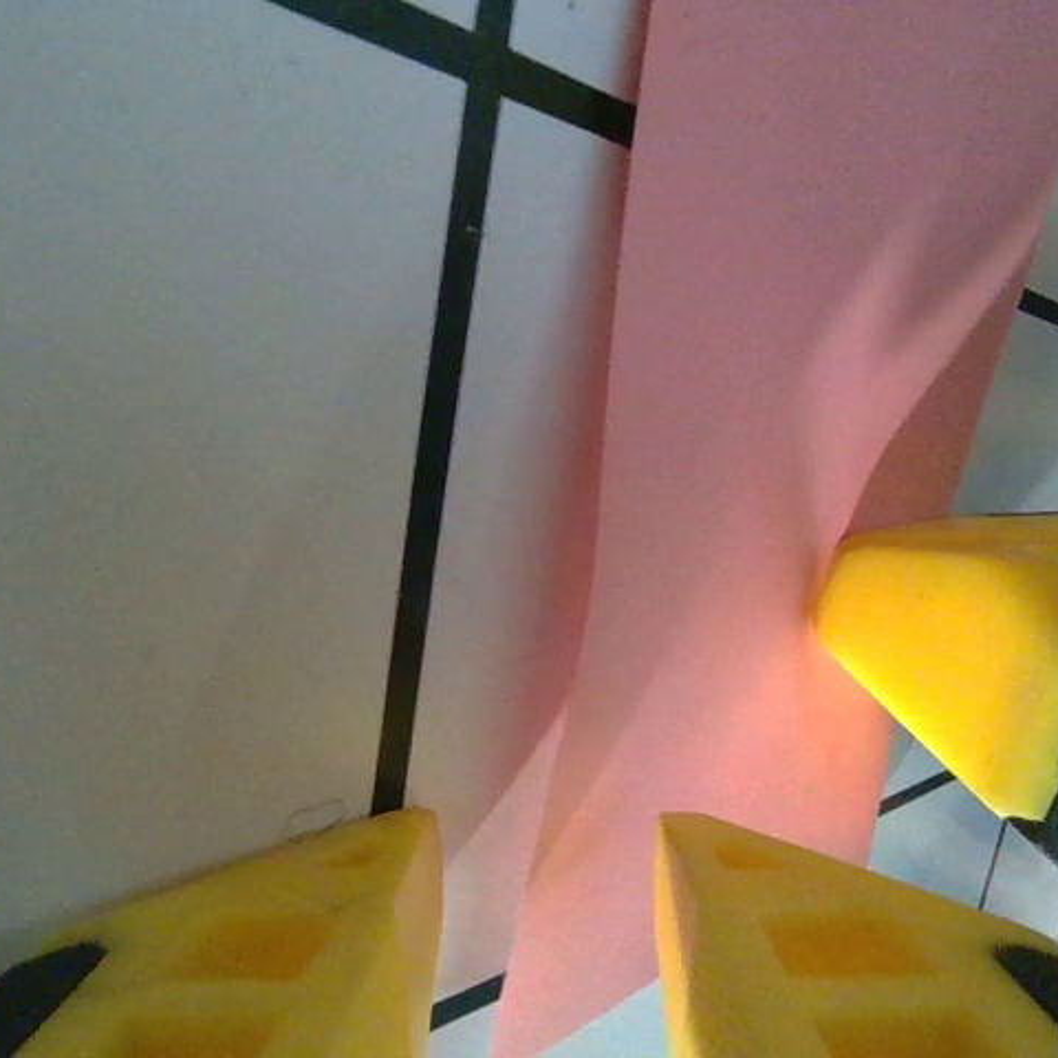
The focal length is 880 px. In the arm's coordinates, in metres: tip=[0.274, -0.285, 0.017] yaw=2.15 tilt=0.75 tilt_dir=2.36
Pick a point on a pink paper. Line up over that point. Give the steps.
Pink paper: pixel (847, 164)
Spot straight below the gripper: (496, 817)
Error right in the picture: about 0.058 m
Error up in the picture: about 0.072 m
Picture right, in the arm's axes = (cos(yaw), sin(yaw)) = (cos(2.15), sin(2.15)) = (-0.547, 0.837)
Picture up, in the arm's axes = (-sin(yaw), cos(yaw)) = (-0.837, -0.547)
Move = error right * picture right + error up * picture up = 0.058 * (-0.547, 0.837) + 0.072 * (-0.837, -0.547) = (-0.092, 0.009) m
Target = tip + move = (0.274, -0.285) + (-0.092, 0.009) = (0.182, -0.276) m
Length of the move = sqrt((-0.092)^2 + 0.009^2) = 0.092 m
Lined up before the move (within 0.02 m)? 0.092 >= 0.02, so no
